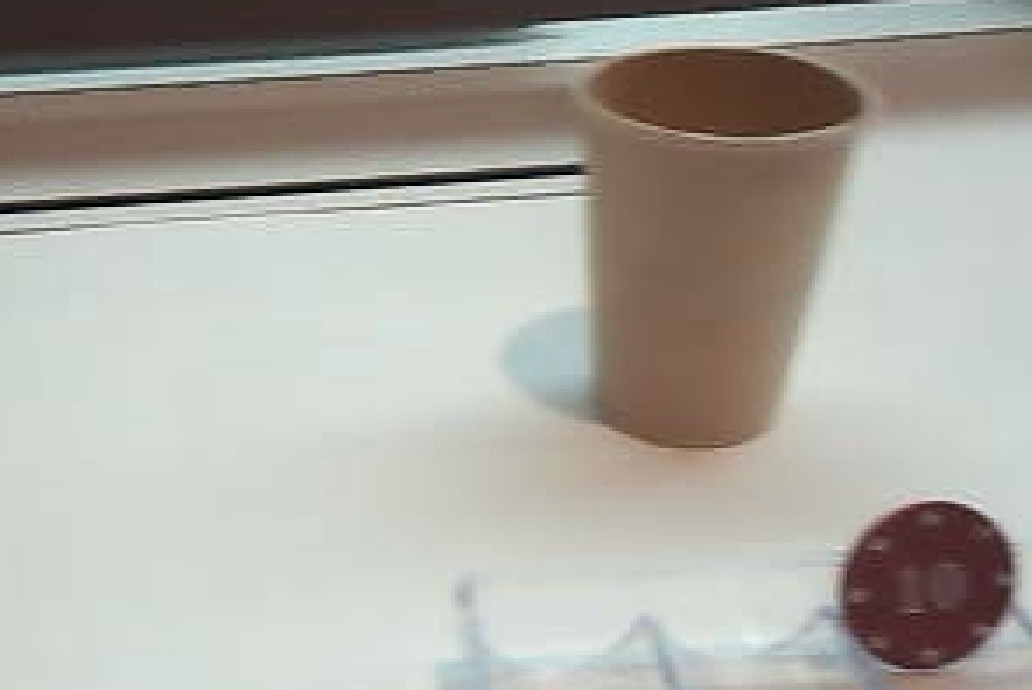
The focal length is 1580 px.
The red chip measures 3.8 cm across.
